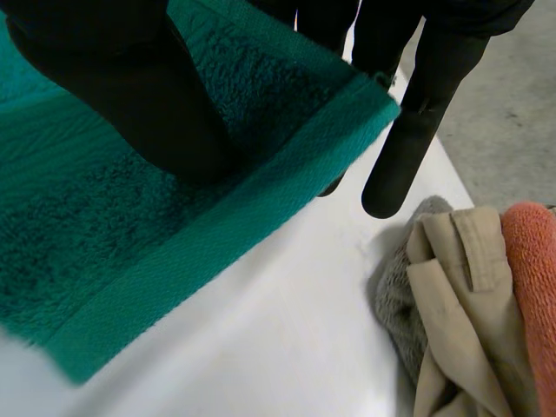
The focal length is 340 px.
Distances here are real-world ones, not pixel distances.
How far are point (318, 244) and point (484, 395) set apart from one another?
13.9 centimetres

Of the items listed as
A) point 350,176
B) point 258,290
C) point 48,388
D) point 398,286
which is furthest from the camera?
point 350,176

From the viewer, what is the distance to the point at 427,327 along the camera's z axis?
22.9 cm

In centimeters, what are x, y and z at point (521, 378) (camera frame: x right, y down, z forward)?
(14.7, 10.3, 20.3)

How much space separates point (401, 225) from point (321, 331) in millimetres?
177

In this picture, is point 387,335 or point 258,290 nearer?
point 258,290

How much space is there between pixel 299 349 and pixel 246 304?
4.8 centimetres

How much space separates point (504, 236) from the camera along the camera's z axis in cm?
24.7

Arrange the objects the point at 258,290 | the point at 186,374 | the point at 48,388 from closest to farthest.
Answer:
1. the point at 48,388
2. the point at 186,374
3. the point at 258,290

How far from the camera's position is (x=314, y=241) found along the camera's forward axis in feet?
0.851

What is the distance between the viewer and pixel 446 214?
0.787 ft

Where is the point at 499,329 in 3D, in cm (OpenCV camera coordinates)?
(14.1, 7.8, 21.3)

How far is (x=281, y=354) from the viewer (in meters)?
0.205

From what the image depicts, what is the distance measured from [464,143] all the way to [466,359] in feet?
1.500

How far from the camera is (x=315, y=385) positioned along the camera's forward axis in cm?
21.4

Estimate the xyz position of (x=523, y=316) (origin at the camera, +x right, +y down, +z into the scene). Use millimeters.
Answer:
(156, 70, 213)

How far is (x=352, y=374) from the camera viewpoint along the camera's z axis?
0.236 meters

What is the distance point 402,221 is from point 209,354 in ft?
0.855

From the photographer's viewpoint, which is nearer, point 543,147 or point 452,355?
point 452,355

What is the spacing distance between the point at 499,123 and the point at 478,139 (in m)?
0.037

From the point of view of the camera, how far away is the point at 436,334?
0.735 ft

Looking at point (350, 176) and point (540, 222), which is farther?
point (350, 176)

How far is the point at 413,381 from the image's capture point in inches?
10.80
